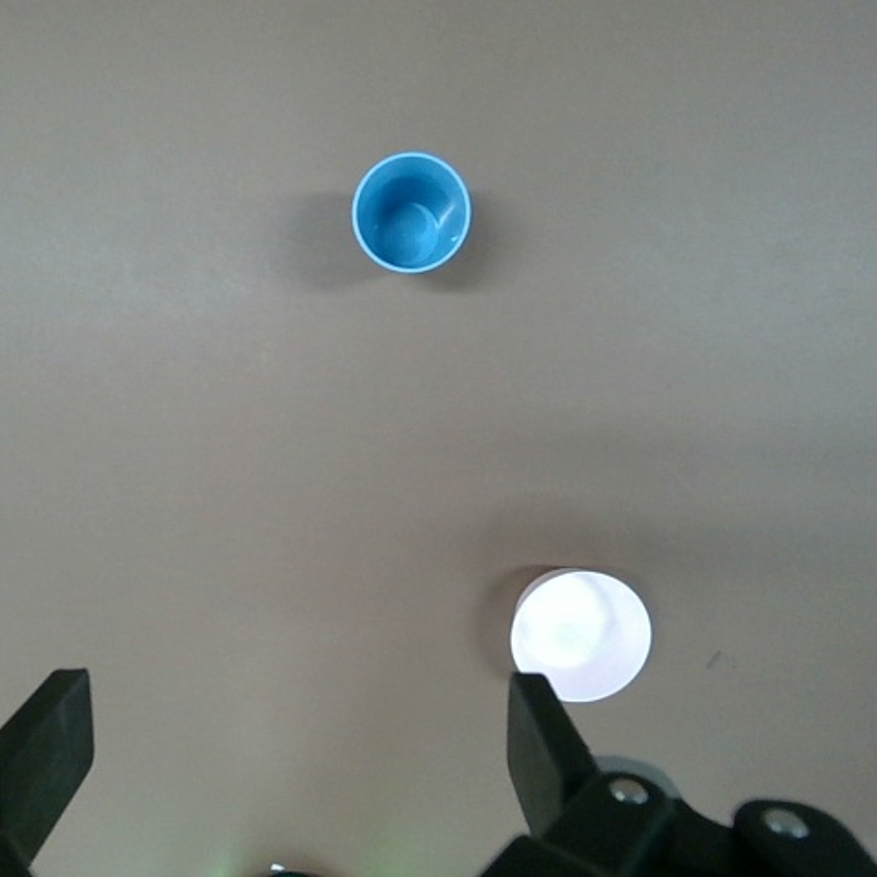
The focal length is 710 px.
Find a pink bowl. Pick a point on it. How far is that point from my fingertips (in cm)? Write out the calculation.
Where the fingertips would meet: at (299, 714), depth ≈ 16.4 cm
Pink bowl: at (581, 634), depth ≈ 65.0 cm
Forward = object depth - fingertip depth = 65.0 - 16.4 = 48.6 cm
Right of the fingertips ≈ 23.0 cm
Down from the fingertips ≈ 11.1 cm
Total distance = sqrt(forward^2 + right^2 + down^2) = sqrt(48.6^2 + 23.0^2 + 11.1^2) = 54.9 cm
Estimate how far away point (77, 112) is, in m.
0.60
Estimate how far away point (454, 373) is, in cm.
62.3
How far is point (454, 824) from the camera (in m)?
0.69
